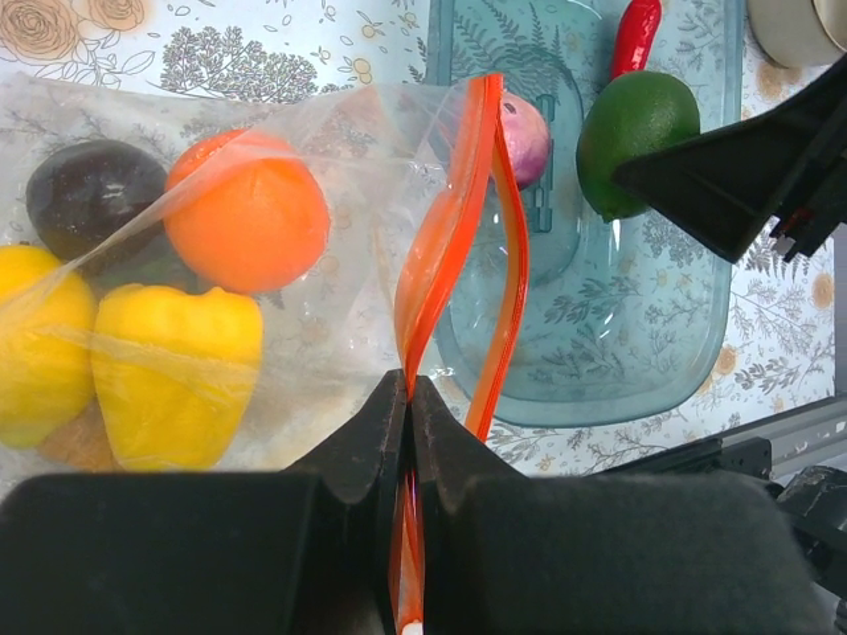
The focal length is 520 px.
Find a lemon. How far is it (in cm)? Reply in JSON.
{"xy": [33, 344], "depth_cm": 21.3}
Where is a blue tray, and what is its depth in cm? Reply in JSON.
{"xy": [635, 344], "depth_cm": 45.5}
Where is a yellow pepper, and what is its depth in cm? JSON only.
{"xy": [179, 364], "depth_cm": 22.3}
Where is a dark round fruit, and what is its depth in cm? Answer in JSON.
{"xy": [86, 192], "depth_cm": 24.2}
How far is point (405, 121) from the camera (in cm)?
34.9
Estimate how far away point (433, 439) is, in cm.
9.3
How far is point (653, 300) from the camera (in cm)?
46.1
